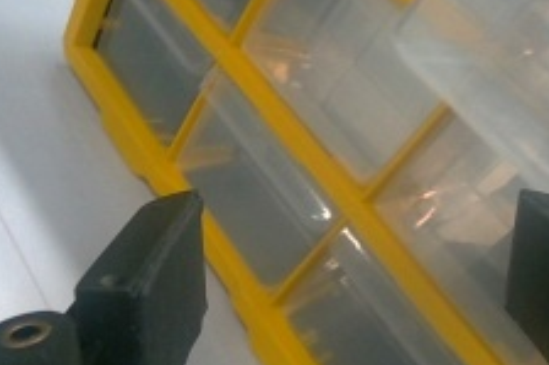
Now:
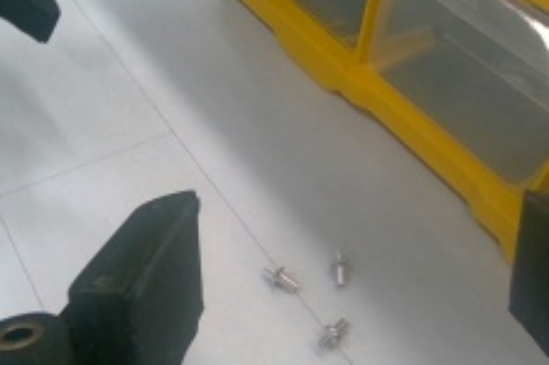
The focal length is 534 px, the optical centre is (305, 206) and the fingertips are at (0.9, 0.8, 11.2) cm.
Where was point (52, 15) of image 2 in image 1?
out of view
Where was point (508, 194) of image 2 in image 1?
[261, 292]
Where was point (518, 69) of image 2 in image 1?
[284, 201]
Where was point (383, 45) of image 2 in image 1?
[191, 152]
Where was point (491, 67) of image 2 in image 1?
[268, 190]
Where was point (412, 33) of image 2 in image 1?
[218, 147]
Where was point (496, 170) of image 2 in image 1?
[255, 272]
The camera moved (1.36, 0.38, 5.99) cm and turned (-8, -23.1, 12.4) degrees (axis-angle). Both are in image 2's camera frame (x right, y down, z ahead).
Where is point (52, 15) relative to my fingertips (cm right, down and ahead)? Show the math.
Match in image 1: out of view, so can't triangulate
Estimated depth: about 25.4 cm
Right of the camera: about -12.2 cm
Down from the camera: about -9.1 cm
From the fingertips = (right, down, depth) - fingertips = (-12.2, -9.1, 25.4) - (0.9, 0.8, 11.2) = (-13.1, -9.9, 14.2) cm
If I closed now, would that point be between the fingertips? no
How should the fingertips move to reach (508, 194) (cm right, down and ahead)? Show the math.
Match in image 1: (261, 292)
Lens distortion: small, but the point shifts too little to triangulate reliably
Estimated depth: about 24.6 cm
Right of the camera = (x - centre x) * depth / focal length = (508 - 305) * 24.6 / 534 = 9.4 cm
Down from the camera = (y - centre y) * depth / focal length = (194 - 206) * 24.6 / 534 = -0.6 cm
From the fingertips = (right, down, depth) - fingertips = (9.4, -0.6, 24.6) - (0.9, 0.8, 11.2) = (8.5, -1.4, 13.4) cm
If I closed now, would that point be between the fingertips? no
